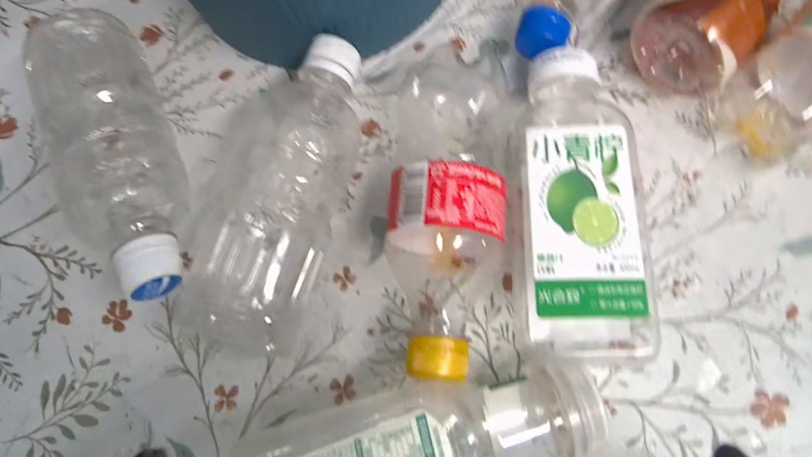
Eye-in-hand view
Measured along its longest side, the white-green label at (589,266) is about 9.0 centimeters.
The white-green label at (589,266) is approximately 5.3 centimeters in width.
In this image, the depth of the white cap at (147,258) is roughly 28.7 centimeters.
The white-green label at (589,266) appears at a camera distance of 27.4 centimeters.
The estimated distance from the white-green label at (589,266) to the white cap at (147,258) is 21.9 centimeters.
